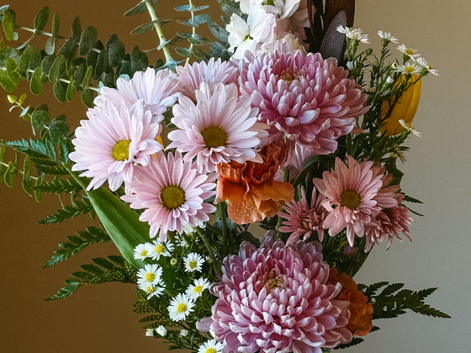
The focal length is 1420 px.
* **the orange carnation at pixel (254,186) width:** 2 in
* **distance camera to the orange carnation at pixel (254,186):** 33 in
